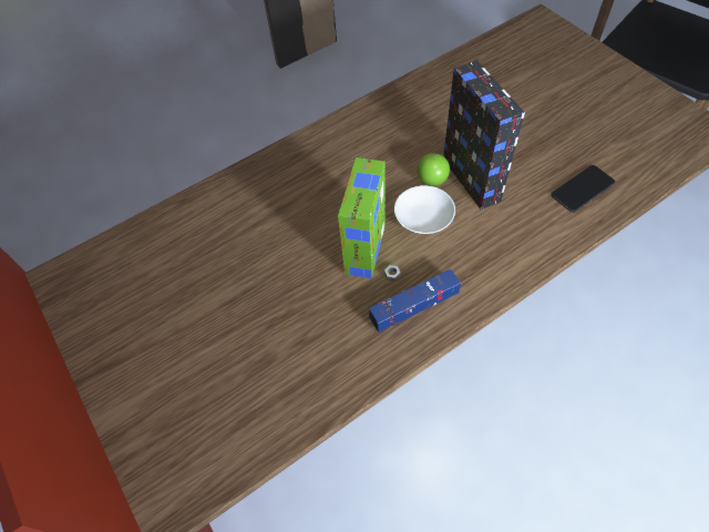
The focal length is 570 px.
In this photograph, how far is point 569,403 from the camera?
1878 millimetres

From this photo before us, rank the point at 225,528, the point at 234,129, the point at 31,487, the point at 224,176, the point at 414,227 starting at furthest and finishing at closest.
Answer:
the point at 234,129 > the point at 225,528 > the point at 224,176 > the point at 414,227 > the point at 31,487

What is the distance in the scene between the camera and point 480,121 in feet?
4.071

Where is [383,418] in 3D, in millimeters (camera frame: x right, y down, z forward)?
(97, 503, 1882)

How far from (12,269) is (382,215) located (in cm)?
84.7

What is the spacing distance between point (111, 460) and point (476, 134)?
3.366 ft

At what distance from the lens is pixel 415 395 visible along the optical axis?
6.296ft

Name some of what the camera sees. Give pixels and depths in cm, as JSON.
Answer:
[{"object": "phone", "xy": [583, 188], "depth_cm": 142.0}, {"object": "box", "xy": [414, 300], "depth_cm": 123.1}, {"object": "bowl", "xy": [424, 210], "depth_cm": 141.4}]

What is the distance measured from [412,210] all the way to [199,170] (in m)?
1.405

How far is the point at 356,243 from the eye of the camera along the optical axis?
1209mm

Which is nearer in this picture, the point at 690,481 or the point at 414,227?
the point at 414,227

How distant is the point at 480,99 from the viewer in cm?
120.4

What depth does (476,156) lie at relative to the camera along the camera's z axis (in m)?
1.319

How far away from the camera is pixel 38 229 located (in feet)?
7.804

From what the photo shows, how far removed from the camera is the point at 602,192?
141.5 centimetres

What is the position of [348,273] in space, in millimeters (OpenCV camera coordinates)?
(-14, 17, 1321)

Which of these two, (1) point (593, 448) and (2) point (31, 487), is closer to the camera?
(2) point (31, 487)

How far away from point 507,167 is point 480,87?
0.658 ft
